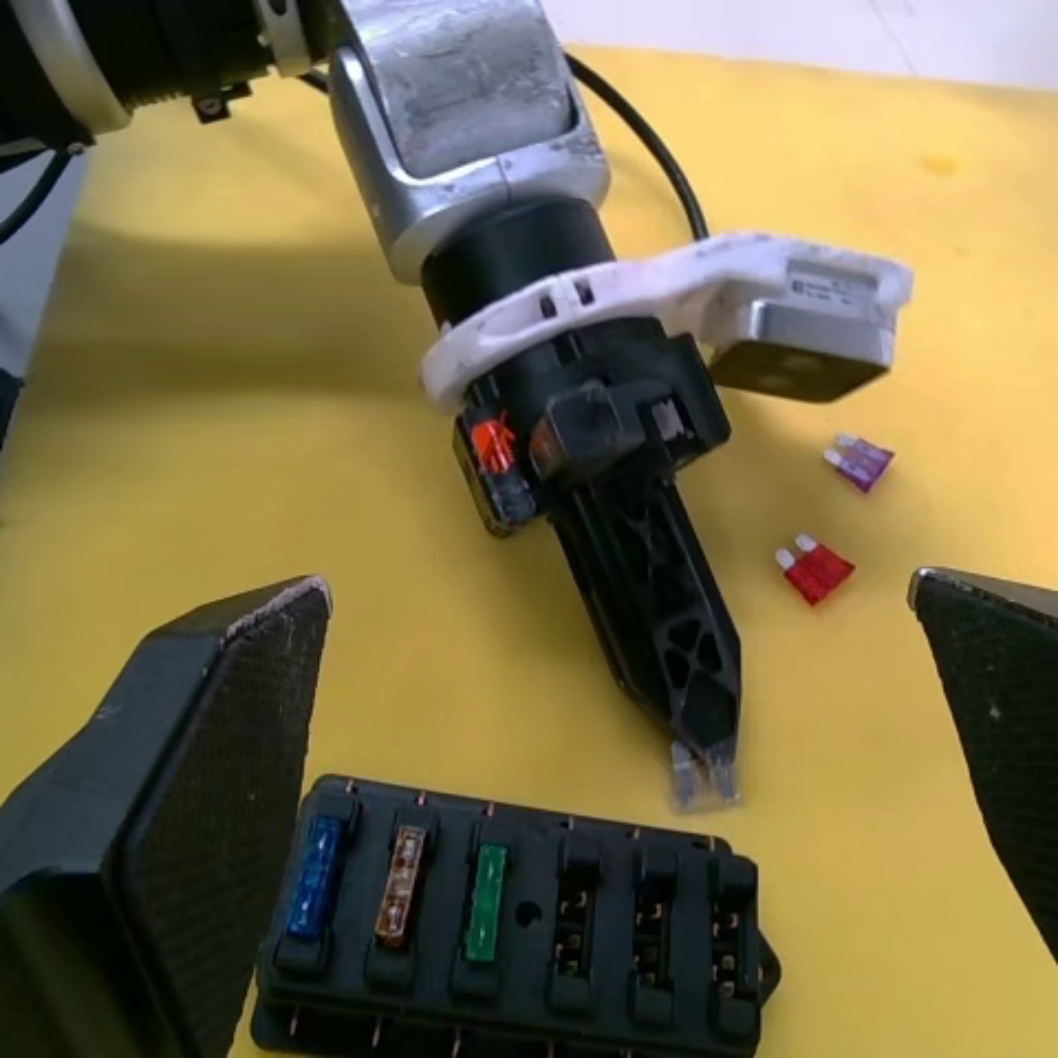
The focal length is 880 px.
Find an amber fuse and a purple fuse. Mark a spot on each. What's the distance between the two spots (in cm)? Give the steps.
Amber fuse: at (402, 884), depth ≈ 15.5 cm
Purple fuse: at (860, 463), depth ≈ 27.6 cm
Offset across the image ≈ 15.0 cm
Depth offset = 27.6 - 15.5 = 12.1 cm
Distance = √(offset across the image² + depth offset²) = √(15.0² + 12.1²) = 19.3 cm
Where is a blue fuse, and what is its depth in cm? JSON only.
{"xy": [314, 902], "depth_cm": 15.3}
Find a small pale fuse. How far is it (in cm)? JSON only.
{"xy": [704, 772], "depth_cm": 20.8}
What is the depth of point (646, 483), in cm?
19.8
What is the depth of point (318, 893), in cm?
15.4
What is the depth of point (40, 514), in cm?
21.8
